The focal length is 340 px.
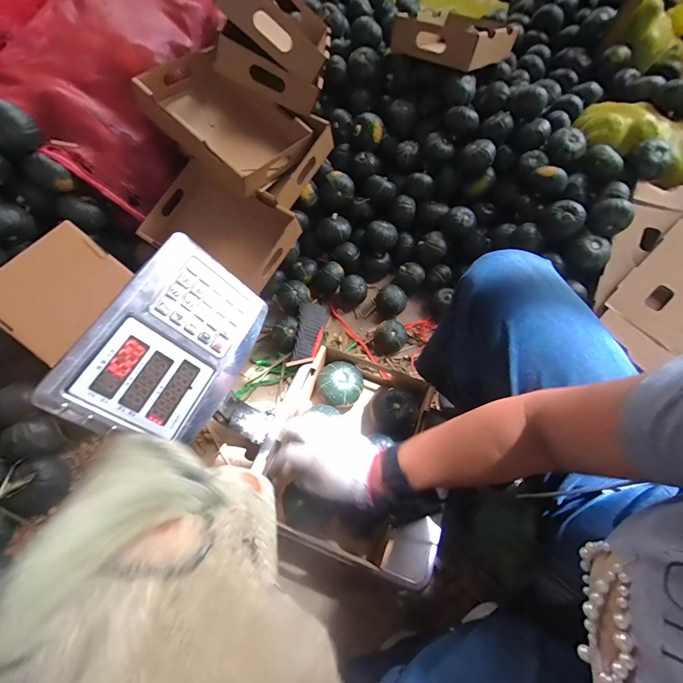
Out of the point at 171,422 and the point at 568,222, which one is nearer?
the point at 171,422

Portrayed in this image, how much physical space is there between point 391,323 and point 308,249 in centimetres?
28.9

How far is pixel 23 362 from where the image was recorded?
69.7 cm

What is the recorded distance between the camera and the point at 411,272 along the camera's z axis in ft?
2.787

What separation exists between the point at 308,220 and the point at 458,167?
38.7cm

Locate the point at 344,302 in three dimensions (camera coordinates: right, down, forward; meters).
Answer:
(0.008, -0.098, 0.858)

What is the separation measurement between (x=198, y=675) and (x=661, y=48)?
4.965ft

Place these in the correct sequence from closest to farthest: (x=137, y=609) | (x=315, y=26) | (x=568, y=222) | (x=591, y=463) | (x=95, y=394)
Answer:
(x=137, y=609)
(x=591, y=463)
(x=95, y=394)
(x=568, y=222)
(x=315, y=26)

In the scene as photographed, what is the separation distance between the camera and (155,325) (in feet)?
1.299

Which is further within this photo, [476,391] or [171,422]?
[476,391]

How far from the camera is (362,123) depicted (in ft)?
2.746

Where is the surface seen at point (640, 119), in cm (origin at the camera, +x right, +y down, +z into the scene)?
(69.3, -51.5, 78.9)

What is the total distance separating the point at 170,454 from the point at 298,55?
0.778m

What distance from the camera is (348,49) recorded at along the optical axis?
2.757 feet

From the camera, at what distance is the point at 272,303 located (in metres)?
0.848

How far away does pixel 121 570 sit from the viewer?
0.531 feet

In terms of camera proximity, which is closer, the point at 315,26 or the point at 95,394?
the point at 95,394

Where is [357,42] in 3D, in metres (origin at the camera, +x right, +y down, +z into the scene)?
(0.041, -0.757, 0.861)

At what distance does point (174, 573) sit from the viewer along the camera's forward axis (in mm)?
177

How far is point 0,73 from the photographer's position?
758 millimetres

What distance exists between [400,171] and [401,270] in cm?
27.2

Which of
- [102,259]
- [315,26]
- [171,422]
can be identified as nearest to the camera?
[171,422]

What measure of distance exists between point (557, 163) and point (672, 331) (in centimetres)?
43.9
